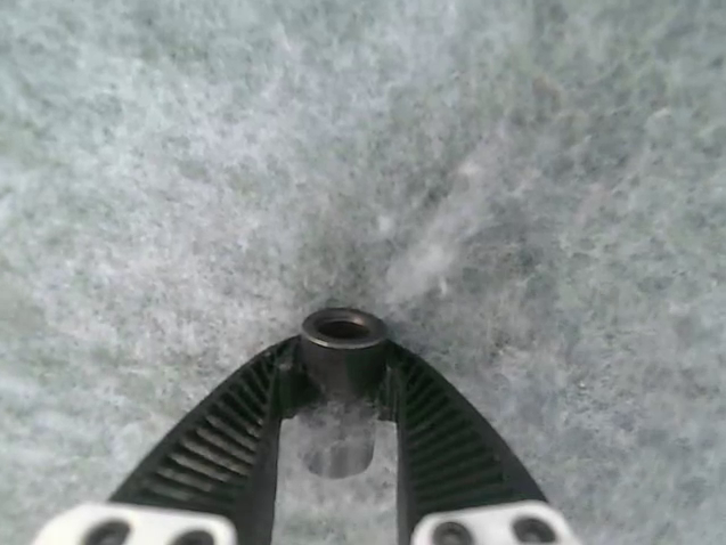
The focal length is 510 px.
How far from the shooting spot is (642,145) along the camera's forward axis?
0.100 metres

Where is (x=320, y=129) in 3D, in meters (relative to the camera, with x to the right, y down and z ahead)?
(-0.008, -0.028, 0.103)

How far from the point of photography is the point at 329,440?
0.372 ft

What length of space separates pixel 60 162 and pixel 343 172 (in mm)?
58

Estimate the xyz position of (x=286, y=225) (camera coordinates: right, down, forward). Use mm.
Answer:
(-16, -10, 111)

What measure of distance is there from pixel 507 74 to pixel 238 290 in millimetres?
72

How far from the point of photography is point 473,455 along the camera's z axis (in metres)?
0.088

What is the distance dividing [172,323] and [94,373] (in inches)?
0.97

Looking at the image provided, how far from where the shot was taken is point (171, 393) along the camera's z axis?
127 millimetres

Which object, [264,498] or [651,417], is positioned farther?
[651,417]

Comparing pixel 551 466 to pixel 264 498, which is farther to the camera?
pixel 551 466

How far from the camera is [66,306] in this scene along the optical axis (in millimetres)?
120

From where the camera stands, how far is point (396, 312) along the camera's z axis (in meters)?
0.117

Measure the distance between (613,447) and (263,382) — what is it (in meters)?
0.089

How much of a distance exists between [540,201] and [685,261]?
35 mm

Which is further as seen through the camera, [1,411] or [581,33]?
[1,411]

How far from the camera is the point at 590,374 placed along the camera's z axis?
12.0 centimetres

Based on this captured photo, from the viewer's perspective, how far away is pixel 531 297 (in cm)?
11.3

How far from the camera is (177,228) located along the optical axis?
112 millimetres

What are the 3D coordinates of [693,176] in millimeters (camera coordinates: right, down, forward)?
(66, -19, 102)

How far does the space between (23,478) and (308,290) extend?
96mm
